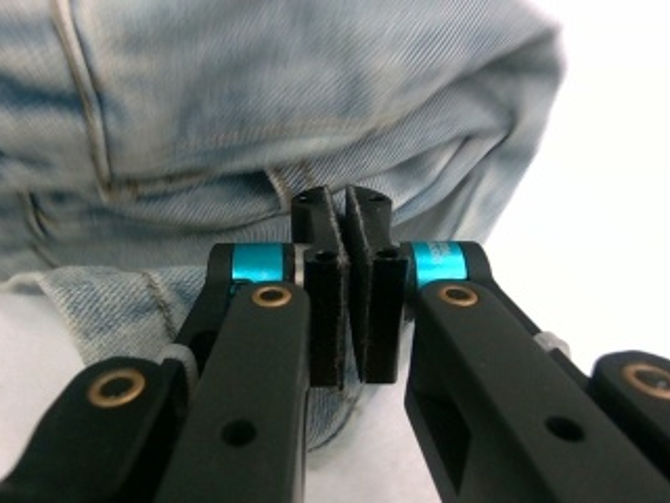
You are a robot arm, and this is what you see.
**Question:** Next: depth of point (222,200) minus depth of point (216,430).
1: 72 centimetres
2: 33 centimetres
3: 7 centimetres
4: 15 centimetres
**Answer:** 3

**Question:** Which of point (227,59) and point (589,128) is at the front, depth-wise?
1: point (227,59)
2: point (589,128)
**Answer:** 1

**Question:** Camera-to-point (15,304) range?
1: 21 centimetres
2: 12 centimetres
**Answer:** 2

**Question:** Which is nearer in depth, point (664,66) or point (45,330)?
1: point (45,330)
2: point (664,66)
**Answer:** 1

